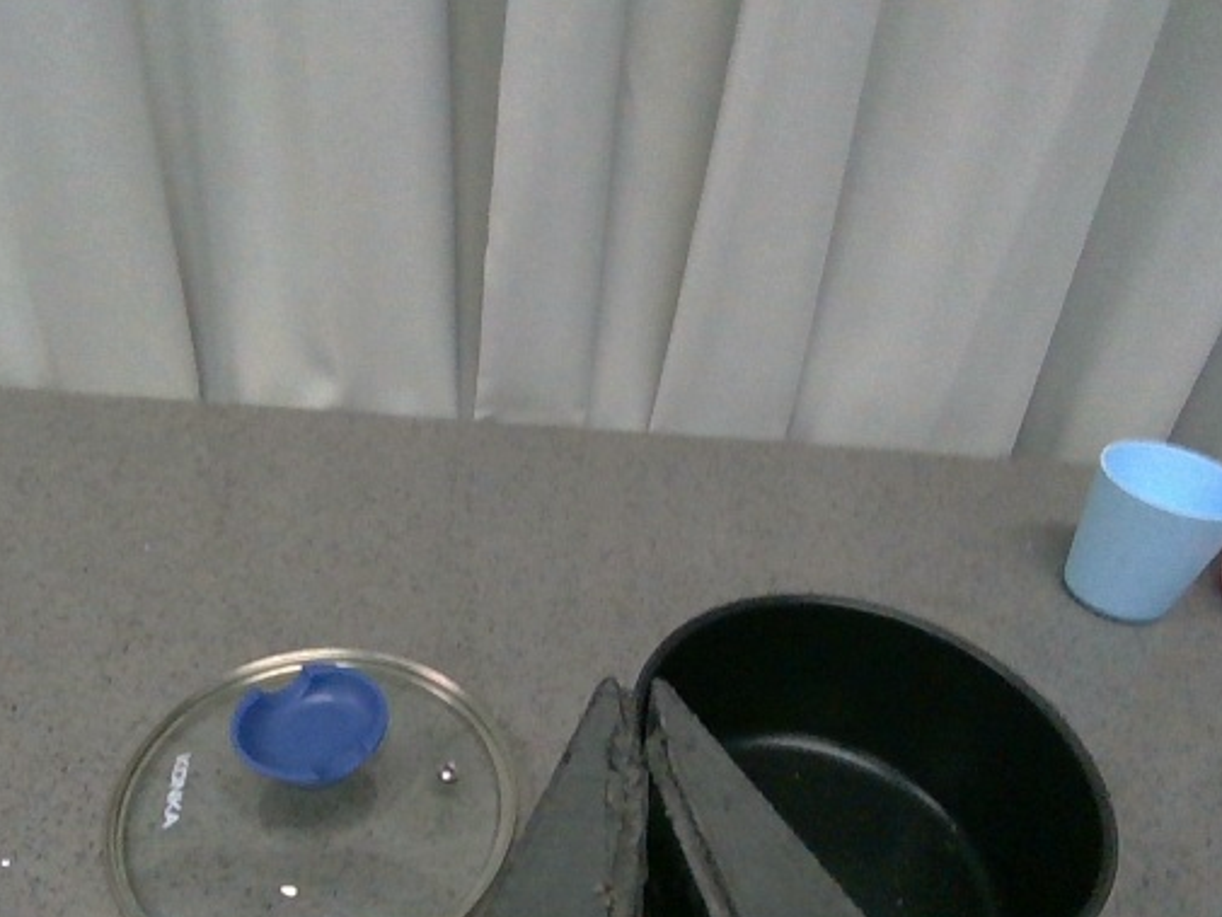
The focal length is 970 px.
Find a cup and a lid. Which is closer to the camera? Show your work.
Cup: pixel (1165, 509), depth ≈ 50.4 cm
Lid: pixel (303, 872), depth ≈ 38.5 cm
Compare the depths: 38.5 < 50.4
Closer: lid
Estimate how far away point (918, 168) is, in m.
0.588
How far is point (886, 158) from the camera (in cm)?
58.9
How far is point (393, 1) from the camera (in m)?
0.533
